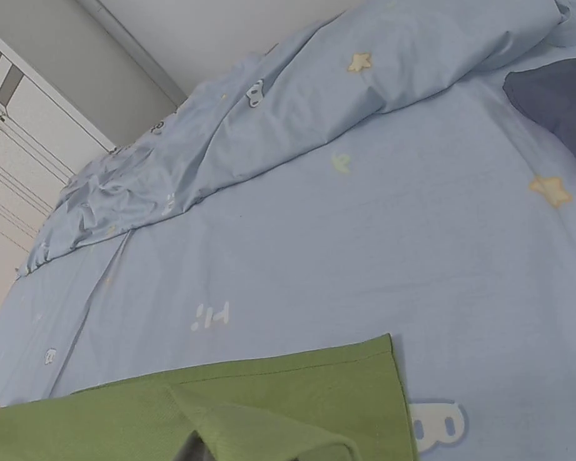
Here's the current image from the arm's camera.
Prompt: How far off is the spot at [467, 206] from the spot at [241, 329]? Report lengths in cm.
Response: 22.9 centimetres or so.

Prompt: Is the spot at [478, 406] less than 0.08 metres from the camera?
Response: nope

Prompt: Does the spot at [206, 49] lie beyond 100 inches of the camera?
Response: nope

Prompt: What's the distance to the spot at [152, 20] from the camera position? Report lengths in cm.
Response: Approximately 122.6 centimetres.

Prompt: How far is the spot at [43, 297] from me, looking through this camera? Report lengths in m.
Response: Close to 0.683 metres.

